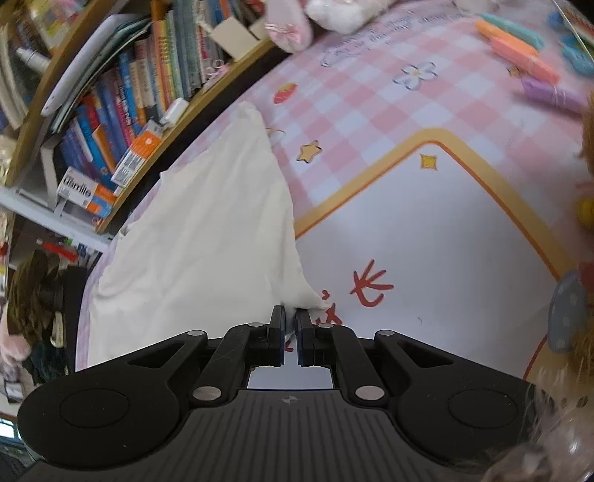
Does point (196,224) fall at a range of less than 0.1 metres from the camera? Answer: No.
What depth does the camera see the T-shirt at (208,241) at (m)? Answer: Seen from the camera, the T-shirt at (208,241) lies at a depth of 0.268 metres.
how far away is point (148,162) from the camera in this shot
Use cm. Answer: From the viewpoint of this photo, point (148,162) is 47.8 centimetres away.
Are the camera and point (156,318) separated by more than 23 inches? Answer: No.
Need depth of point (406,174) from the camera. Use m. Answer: The z-distance from the camera to point (406,174) is 0.167 metres.
